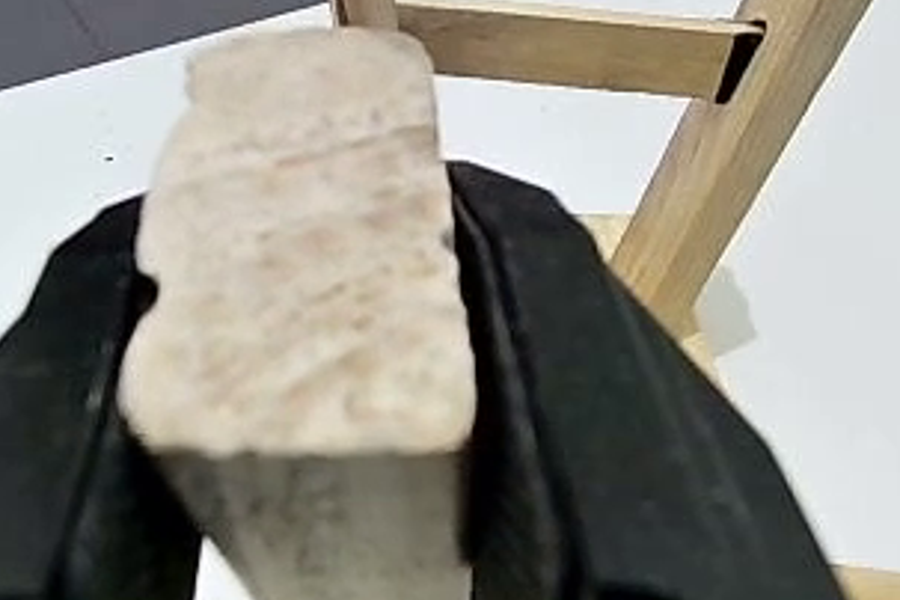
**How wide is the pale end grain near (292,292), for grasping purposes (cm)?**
2.4 cm

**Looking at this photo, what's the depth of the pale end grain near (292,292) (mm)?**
65 mm

